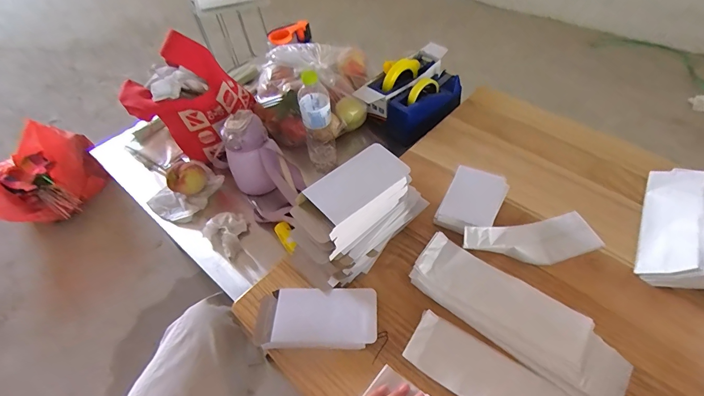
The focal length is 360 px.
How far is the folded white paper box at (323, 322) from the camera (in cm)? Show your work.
Endpoints: (256, 318), (377, 318)
Physical span: about 18.6 cm
Span in pixels = 377 - 256 = 121 px
Depth = focal length * physical span / span in pixels = 360 * 18.6 / 121 = 55.3 cm
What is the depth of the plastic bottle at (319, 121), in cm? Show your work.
Endpoints: (308, 69), (325, 173)
Physical span: about 23.5 cm
Span in pixels = sqrt((325 - 308)^2 + (173 - 69)^2) = 105 px
Depth = focal length * physical span / span in pixels = 360 * 23.5 / 105 = 80.6 cm
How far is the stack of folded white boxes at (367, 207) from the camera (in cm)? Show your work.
Endpoints: (399, 158), (298, 271)
Physical span: about 25.4 cm
Span in pixels = sqrt((399 - 298)^2 + (271 - 158)^2) = 152 px
Depth = focal length * physical span / span in pixels = 360 * 25.4 / 152 = 60.2 cm
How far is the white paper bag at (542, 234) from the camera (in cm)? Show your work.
Endpoints: (465, 249), (594, 231)
Physical span: about 21.8 cm
Span in pixels = sqrt((594 - 465)^2 + (249 - 231)^2) = 130 px
Depth = focal length * physical span / span in pixels = 360 * 21.8 / 130 = 60.4 cm
